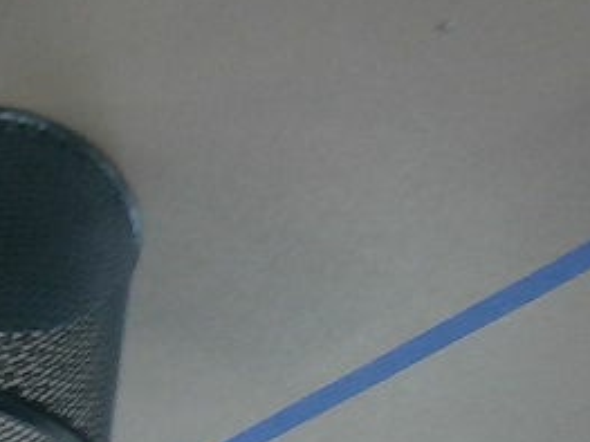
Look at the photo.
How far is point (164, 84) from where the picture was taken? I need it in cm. 27.2 cm
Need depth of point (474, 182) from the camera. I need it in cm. 29.8 cm
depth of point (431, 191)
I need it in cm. 30.0 cm
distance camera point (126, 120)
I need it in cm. 27.8 cm
